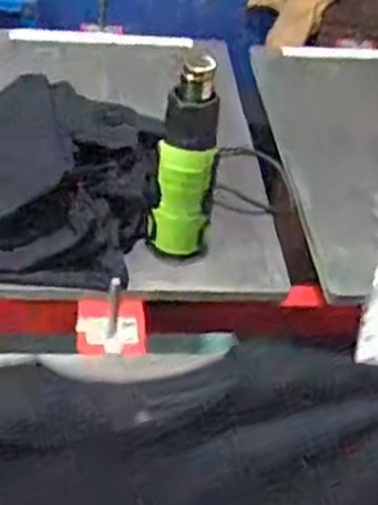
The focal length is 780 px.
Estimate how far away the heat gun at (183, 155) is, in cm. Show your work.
Edges: (199, 52), (174, 257)
True size ≈ 25.1 cm
Size in the image = √((199 − 174)² + (257 − 52)²) = 207 px
Distance from the camera = focal length × true size ÷ size in the image = 780 × 25.1 ÷ 207 = 94.6 cm
